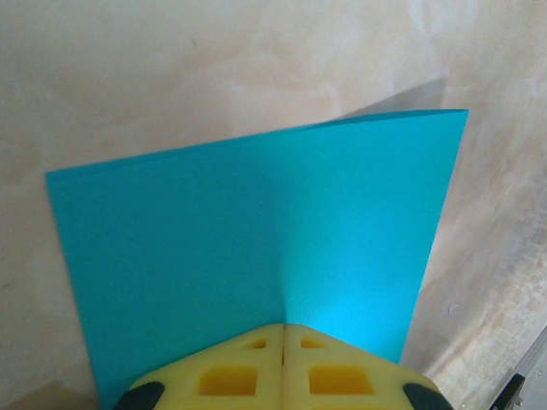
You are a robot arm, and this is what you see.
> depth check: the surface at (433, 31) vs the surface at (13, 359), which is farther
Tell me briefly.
I'd go with the surface at (433, 31).
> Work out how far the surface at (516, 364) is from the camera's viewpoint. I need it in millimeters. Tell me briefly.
It's 420 mm away.
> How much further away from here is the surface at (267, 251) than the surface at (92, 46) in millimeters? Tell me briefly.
About 32 mm further away.
